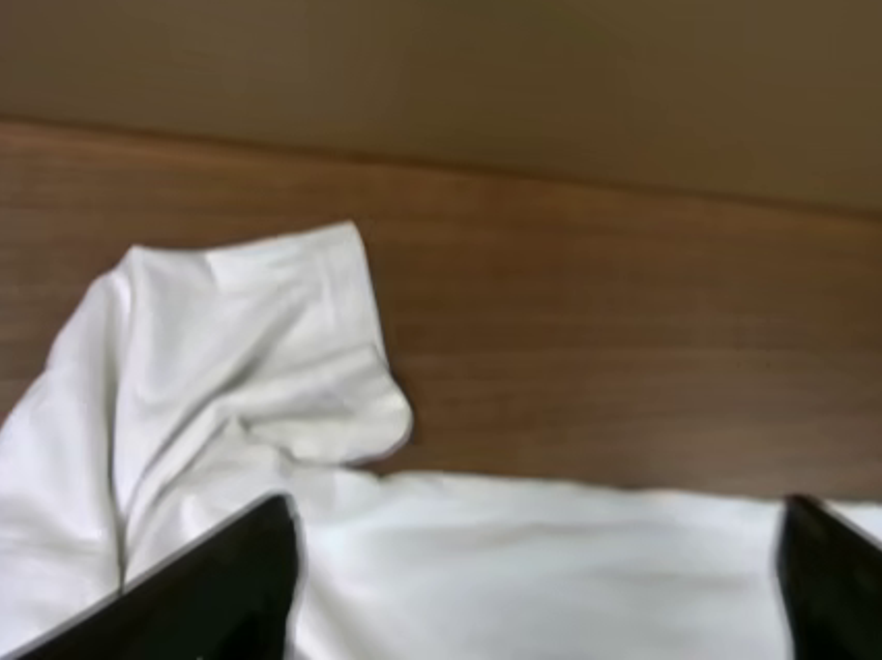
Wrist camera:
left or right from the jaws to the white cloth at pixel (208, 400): left
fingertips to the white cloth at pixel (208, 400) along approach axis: 134 mm
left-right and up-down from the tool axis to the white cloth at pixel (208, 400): left: 124 mm; down: 74 mm
